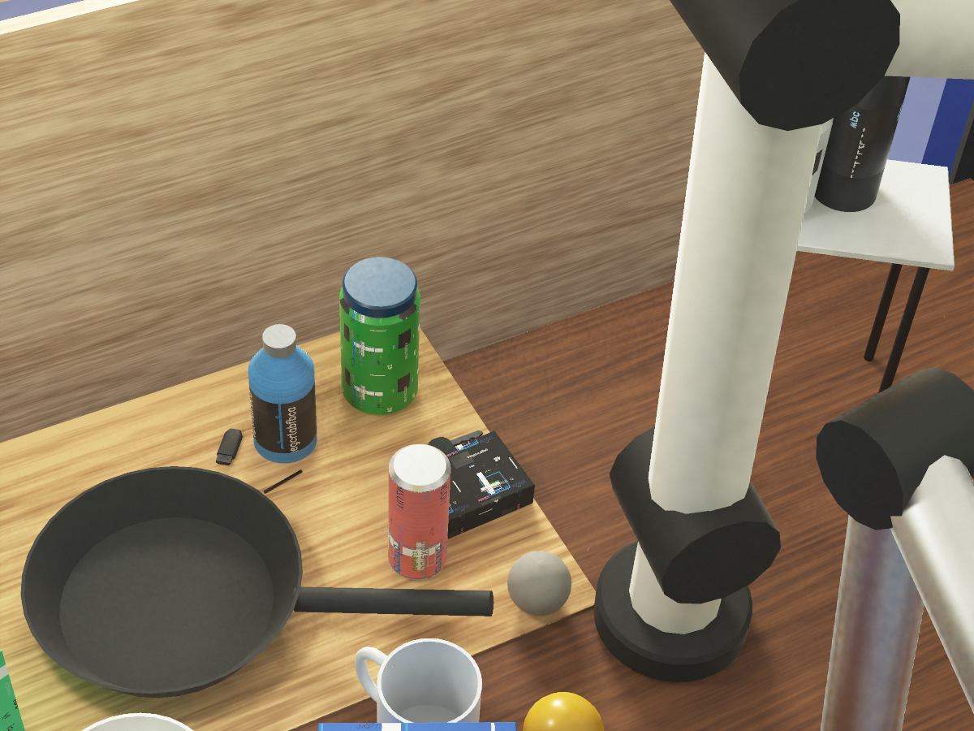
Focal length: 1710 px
Prompt: Please tell me the depth of the can located at (418, 511) as seen from the camera. Measure in cm.
Response: 146 cm

Prompt: Range to the plug located at (229, 447)? Measure in cm.
Response: 163 cm

Prompt: Depth reading at the ball located at (539, 583)? Measure in cm.
Response: 148 cm

Prompt: Estimate the camera's range to the mug located at (423, 682). Measure in cm.
Response: 142 cm

Prompt: Estimate how far from the lens the spot at pixel (636, 15) is. Measure in cm.
Response: 196 cm

Prompt: Work out which of the spot at pixel (676, 352) and the spot at pixel (417, 296) is closer to the camera.
Response: the spot at pixel (676, 352)

